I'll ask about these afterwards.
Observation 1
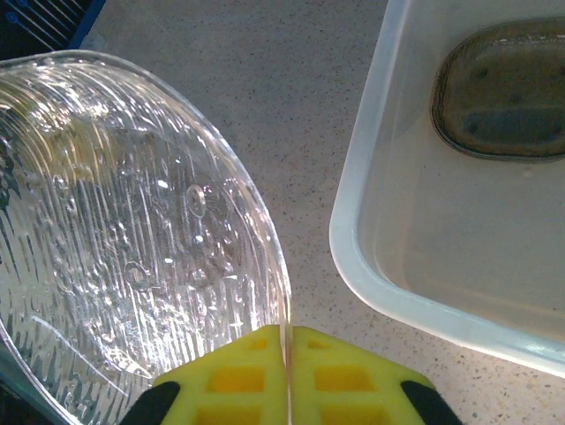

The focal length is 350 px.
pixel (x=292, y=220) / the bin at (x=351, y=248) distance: 217 millimeters
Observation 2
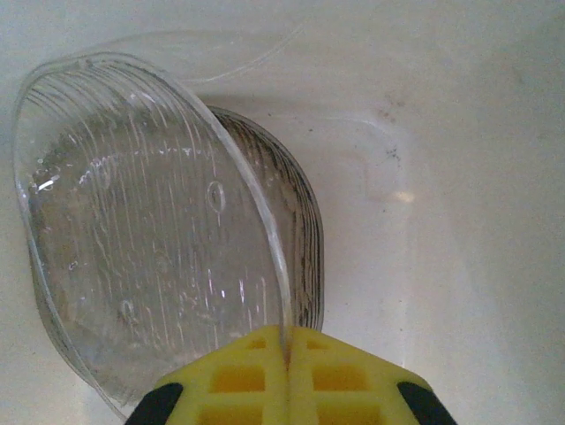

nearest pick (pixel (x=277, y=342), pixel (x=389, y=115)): Pixel (x=277, y=342)
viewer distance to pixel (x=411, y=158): 167 millimeters
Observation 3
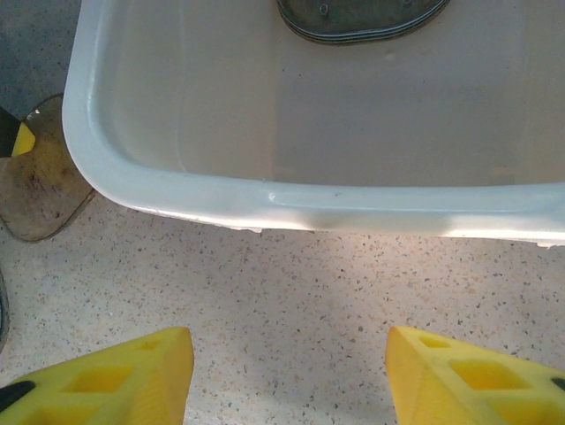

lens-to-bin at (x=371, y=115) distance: 275 millimeters
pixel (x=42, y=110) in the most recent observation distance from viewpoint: 378 millimeters
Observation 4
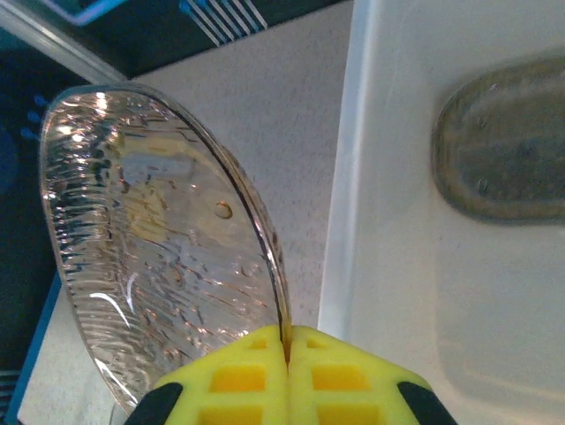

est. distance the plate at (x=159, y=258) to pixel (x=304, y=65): 419 millimeters
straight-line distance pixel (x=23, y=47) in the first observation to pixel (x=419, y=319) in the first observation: 820 millimeters
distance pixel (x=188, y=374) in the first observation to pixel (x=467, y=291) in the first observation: 300 millimeters
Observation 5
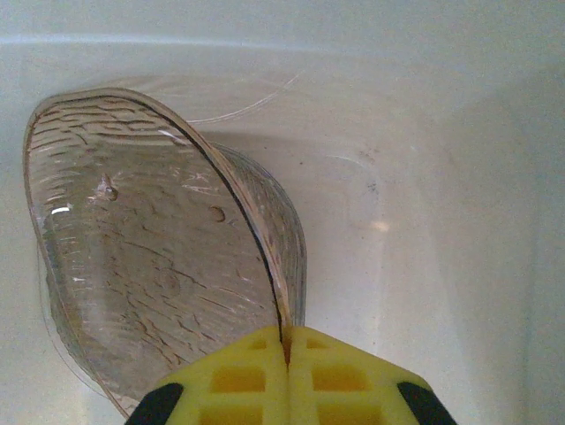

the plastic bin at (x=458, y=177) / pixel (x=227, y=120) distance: 131 millimeters
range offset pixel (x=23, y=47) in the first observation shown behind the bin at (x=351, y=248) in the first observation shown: 471 millimeters
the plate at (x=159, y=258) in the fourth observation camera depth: 150 millimeters
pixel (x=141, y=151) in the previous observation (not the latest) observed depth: 132 millimeters
